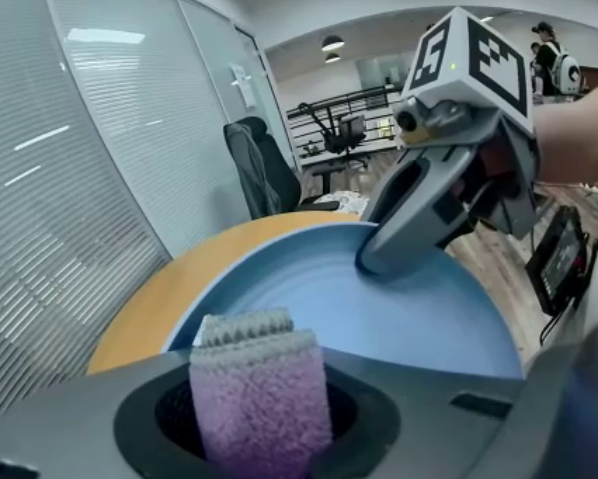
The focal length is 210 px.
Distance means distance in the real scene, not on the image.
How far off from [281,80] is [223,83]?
3.78m

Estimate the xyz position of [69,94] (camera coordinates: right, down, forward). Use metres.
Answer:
(-0.795, -0.548, 0.386)

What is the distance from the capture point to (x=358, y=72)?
4173mm

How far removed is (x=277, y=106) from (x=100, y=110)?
10.036 feet

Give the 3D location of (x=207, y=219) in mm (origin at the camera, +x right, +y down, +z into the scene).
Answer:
(-538, -118, 1163)

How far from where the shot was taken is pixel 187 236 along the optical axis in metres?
0.99

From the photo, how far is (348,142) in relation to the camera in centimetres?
285.4

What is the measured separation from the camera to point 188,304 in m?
0.54

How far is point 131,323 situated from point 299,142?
388.3 cm

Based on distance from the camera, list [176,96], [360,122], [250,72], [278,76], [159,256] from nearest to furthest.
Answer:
[159,256]
[176,96]
[250,72]
[360,122]
[278,76]

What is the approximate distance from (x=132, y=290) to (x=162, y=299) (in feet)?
0.76

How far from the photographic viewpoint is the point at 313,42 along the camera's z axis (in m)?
3.38

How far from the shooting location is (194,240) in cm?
103.7

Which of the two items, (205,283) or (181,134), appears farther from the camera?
(181,134)

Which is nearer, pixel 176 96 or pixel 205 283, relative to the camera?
pixel 205 283

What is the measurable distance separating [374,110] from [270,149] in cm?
347.5

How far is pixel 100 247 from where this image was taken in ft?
1.79

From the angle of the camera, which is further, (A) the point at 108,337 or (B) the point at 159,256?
(B) the point at 159,256

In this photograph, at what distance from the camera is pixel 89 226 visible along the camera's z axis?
0.51 metres

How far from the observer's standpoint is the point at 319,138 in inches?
145.05

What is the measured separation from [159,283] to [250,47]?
3294 mm

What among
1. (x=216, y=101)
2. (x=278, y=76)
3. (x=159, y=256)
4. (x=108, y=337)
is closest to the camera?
(x=108, y=337)

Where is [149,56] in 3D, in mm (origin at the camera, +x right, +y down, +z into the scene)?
(-738, -1005, 729)
